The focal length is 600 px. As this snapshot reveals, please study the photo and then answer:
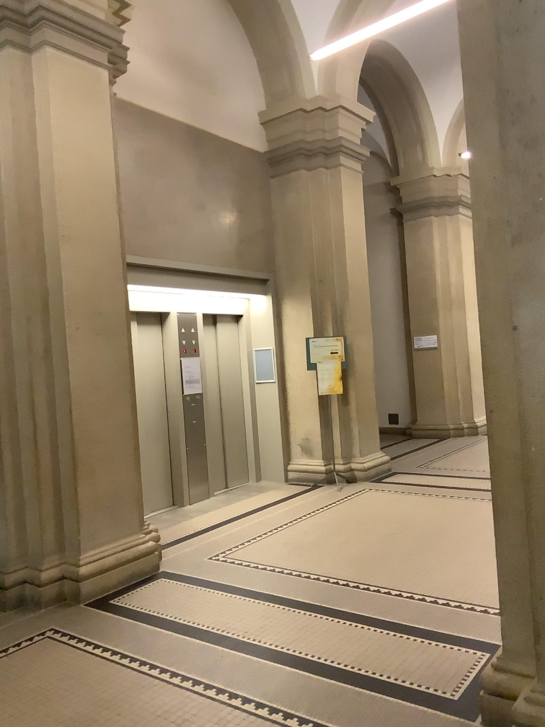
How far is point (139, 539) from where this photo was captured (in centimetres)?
463

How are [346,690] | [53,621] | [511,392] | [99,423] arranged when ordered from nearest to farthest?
[511,392] < [346,690] < [53,621] < [99,423]

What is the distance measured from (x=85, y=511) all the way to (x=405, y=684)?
2.57 metres

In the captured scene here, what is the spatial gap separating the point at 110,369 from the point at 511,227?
3.21m

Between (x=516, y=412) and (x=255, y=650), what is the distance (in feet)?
6.31

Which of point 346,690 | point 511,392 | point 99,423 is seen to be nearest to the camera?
point 511,392

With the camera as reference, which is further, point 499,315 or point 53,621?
point 53,621

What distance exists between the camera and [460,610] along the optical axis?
3520 mm

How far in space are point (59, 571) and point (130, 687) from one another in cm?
145

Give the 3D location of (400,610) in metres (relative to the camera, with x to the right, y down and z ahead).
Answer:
(0.77, 1.52, 3.60)

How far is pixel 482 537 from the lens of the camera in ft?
15.6

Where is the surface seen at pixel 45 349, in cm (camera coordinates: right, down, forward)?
(-161, -4, 432)

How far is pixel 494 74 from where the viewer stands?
2277 millimetres

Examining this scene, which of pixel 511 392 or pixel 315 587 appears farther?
pixel 315 587

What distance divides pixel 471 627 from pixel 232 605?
1459 millimetres

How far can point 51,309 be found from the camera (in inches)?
168

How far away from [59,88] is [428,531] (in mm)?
4449

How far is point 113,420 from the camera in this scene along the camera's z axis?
15.0 feet

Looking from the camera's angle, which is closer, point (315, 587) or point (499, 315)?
point (499, 315)

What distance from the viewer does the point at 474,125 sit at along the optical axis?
2.44 metres

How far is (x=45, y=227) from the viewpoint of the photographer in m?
4.26

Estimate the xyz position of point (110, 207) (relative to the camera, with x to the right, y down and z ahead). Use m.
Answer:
(-1.26, -1.16, 4.73)

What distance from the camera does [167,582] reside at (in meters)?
4.36
